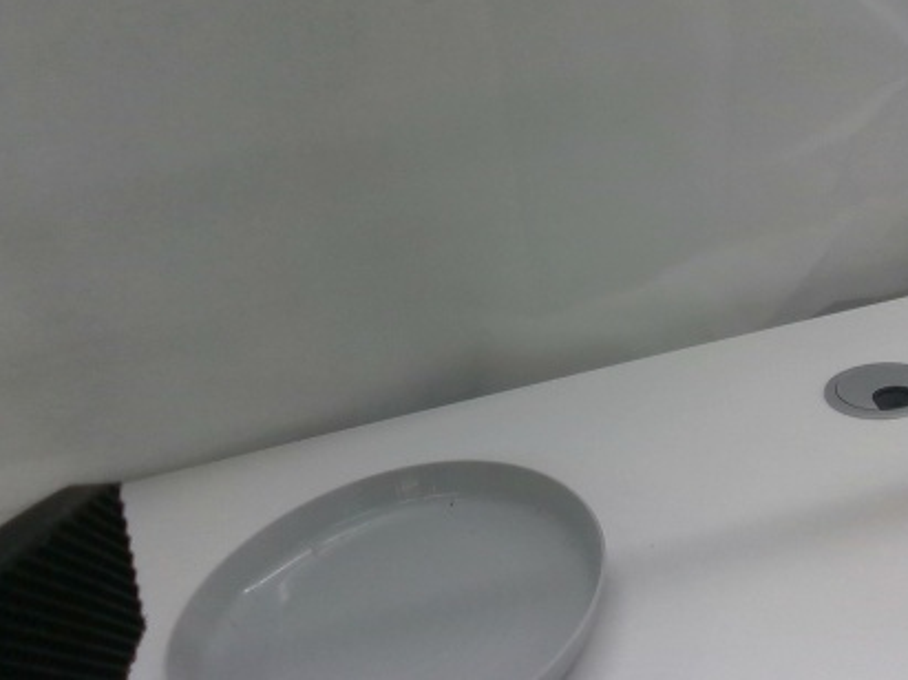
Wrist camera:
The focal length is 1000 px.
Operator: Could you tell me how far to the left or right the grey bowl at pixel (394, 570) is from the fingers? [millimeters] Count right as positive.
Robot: -62
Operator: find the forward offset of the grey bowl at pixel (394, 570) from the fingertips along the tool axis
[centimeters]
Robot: 28.6
